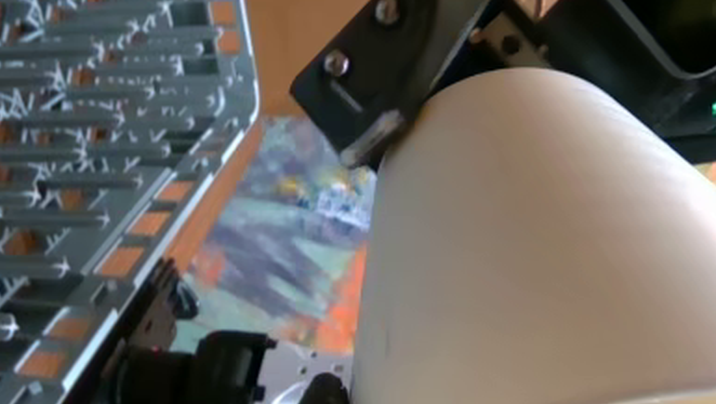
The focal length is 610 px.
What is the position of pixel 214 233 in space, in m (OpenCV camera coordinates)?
(-0.267, 0.058, 1.127)

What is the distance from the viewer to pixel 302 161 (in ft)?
3.546

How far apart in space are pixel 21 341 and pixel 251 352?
19.4 centimetres

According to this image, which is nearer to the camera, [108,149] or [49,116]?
[49,116]

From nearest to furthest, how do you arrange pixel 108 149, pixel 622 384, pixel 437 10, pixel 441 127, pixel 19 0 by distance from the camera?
1. pixel 622 384
2. pixel 441 127
3. pixel 437 10
4. pixel 19 0
5. pixel 108 149

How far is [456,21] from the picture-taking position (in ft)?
0.483

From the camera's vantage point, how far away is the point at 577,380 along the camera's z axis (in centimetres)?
6.4

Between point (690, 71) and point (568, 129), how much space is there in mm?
80

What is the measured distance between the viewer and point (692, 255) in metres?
0.079

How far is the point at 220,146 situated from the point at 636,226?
55.5cm

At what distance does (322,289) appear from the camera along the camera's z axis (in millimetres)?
1150

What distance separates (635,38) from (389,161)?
0.085m

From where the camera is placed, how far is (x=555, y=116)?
11.4 cm

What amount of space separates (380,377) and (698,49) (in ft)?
0.442

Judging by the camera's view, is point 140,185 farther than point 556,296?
Yes

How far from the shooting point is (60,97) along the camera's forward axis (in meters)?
0.469

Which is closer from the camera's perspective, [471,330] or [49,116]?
[471,330]

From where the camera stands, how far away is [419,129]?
0.439 feet

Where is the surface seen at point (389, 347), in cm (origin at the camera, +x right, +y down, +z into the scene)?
(0.4, 2.0, 8.3)

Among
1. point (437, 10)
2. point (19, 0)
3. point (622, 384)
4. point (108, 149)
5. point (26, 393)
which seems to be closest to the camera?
point (622, 384)

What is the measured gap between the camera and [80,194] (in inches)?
18.91

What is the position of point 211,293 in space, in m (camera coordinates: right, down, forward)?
(-0.283, 0.175, 1.165)

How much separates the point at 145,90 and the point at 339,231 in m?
0.641
